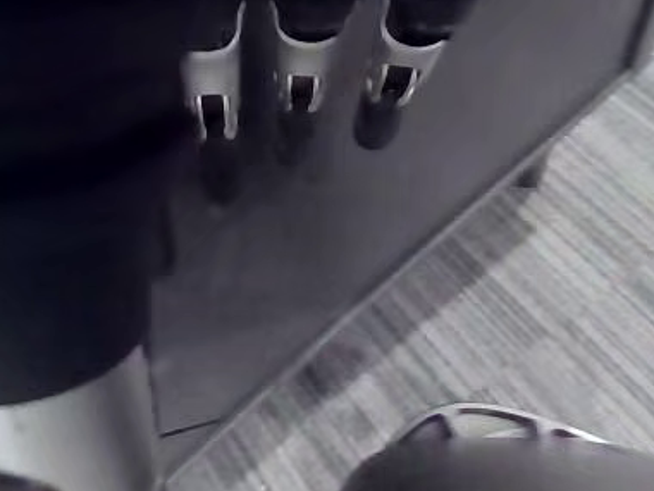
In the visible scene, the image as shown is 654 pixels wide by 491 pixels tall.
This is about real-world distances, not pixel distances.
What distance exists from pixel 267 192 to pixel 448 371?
0.483 meters

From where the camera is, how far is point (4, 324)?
0.061 meters

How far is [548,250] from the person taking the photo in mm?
586

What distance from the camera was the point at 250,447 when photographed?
0.641m

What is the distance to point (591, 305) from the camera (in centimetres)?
56.4

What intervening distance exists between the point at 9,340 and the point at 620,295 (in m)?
0.595

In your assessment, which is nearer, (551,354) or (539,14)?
(539,14)

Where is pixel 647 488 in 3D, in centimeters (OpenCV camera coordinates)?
(6.5, 5.0, 11.4)

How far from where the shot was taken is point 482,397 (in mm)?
574

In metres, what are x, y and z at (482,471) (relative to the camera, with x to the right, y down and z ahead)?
(0.033, 0.049, 0.117)

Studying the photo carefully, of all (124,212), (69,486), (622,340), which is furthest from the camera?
(622,340)

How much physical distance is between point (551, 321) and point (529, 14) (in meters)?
0.463

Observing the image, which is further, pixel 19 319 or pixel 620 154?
pixel 620 154

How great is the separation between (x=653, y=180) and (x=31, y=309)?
629 mm

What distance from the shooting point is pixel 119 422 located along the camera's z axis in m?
0.093

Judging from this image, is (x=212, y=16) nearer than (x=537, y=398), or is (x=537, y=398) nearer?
(x=212, y=16)

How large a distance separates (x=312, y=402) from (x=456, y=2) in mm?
594

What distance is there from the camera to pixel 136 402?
0.099m

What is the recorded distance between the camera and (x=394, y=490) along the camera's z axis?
12.0 centimetres

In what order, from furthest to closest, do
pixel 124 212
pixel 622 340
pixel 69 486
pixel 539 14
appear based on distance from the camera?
pixel 622 340, pixel 539 14, pixel 69 486, pixel 124 212

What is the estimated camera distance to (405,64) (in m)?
0.139

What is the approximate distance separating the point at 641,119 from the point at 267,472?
0.568m

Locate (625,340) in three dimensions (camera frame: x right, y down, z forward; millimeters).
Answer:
(287, 93, 549)
